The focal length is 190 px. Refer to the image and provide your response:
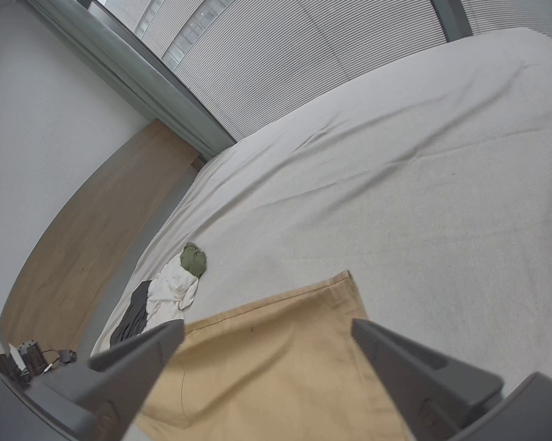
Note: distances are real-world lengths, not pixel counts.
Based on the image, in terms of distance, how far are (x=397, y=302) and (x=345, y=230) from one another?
0.120 meters

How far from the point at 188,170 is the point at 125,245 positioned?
0.639m

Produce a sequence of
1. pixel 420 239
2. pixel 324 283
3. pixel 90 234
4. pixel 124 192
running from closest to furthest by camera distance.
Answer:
1. pixel 420 239
2. pixel 324 283
3. pixel 90 234
4. pixel 124 192

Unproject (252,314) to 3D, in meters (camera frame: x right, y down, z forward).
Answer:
(-0.033, 0.134, 0.258)

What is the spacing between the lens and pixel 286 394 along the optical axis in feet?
0.545

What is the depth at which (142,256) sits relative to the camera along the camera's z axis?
0.811 metres

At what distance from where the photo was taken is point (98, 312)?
2.074ft

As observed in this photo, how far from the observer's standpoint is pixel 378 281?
19.2cm

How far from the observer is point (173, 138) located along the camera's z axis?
44.74 inches

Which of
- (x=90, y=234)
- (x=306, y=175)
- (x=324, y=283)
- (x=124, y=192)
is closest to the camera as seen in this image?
(x=324, y=283)

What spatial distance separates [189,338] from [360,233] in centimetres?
32.4

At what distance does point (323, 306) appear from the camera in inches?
8.19

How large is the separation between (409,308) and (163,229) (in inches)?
39.13

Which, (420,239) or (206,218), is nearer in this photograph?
(420,239)

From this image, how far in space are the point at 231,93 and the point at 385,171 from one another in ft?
3.447

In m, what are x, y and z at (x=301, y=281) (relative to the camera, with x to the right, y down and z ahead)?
(0.035, 0.083, 0.255)

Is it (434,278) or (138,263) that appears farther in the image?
(138,263)

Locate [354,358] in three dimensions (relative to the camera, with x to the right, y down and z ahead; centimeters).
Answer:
(7.6, 13.0, 15.4)

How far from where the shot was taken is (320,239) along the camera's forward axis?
281 millimetres

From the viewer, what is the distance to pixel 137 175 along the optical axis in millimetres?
921

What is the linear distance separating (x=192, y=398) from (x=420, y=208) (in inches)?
15.86

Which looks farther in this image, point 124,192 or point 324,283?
point 124,192

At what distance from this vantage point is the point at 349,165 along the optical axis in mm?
341
